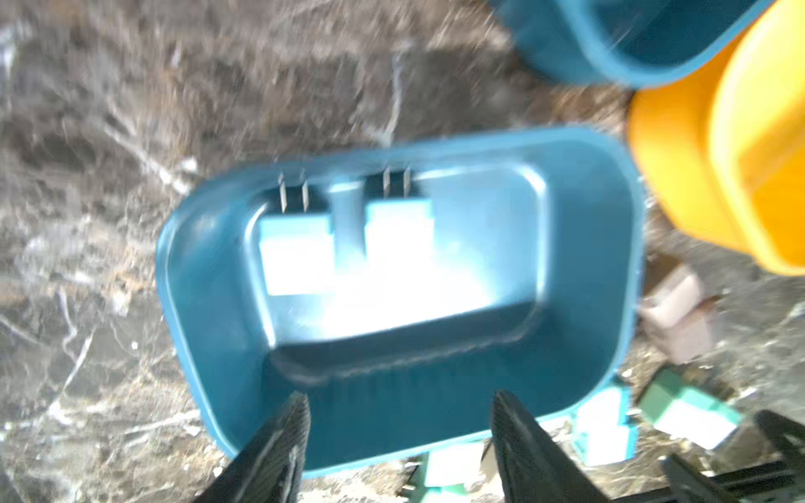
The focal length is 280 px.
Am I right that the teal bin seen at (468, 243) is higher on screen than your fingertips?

Yes

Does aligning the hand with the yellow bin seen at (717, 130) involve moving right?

Yes

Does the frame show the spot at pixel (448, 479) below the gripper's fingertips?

Yes

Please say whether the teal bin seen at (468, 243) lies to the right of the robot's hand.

Yes

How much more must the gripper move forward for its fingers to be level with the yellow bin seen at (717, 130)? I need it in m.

0.088 meters

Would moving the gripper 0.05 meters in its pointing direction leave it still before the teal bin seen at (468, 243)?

Yes

